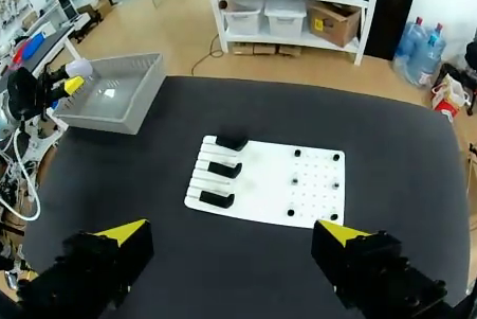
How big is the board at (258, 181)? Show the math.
Physical size: about 29.6 cm
Endpoints: (192, 174), (344, 192)
Size in pixels = sqrt((344 - 192)^2 + (192 - 174)^2) = 153 px
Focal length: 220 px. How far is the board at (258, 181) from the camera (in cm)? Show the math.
Distance = focal length * physical size / size in pixels = 220 * 29.6 / 153 = 42.6 cm
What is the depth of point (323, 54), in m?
1.693
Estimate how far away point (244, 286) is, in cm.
32.6
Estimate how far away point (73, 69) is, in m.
0.332
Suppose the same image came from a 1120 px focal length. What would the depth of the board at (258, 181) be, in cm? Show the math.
Distance = focal length * physical size / size in pixels = 1120 * 29.6 / 153 = 216.7 cm
